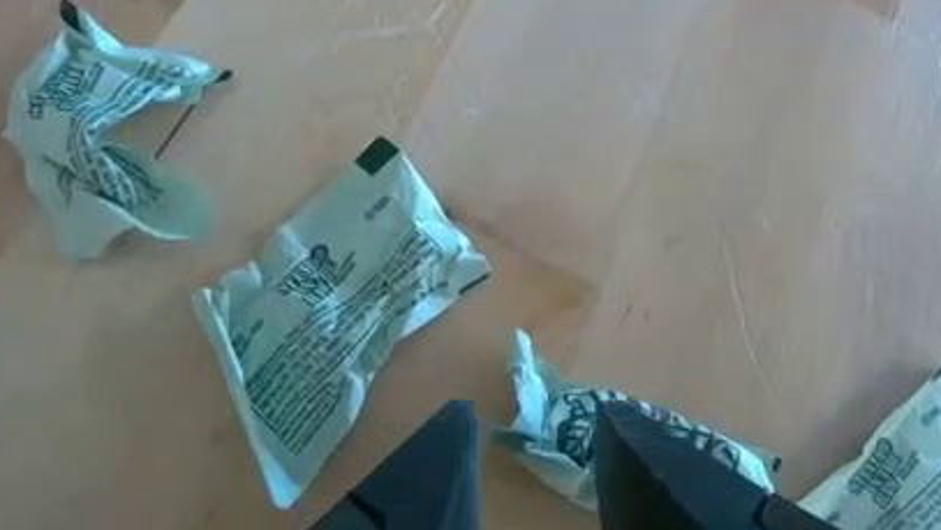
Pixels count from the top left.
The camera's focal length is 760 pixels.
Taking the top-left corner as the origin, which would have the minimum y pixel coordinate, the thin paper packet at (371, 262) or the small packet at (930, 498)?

The thin paper packet.

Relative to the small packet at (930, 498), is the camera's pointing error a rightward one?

No.

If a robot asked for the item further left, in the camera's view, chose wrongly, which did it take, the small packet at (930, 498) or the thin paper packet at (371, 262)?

The small packet.

